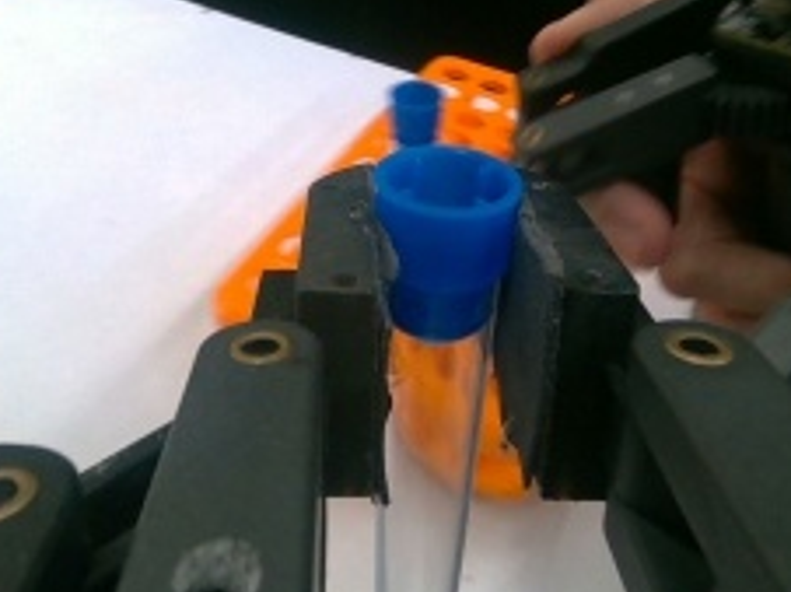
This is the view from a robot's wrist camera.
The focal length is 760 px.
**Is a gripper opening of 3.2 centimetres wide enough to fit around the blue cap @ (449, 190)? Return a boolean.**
true

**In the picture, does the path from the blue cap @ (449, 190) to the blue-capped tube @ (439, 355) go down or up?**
down

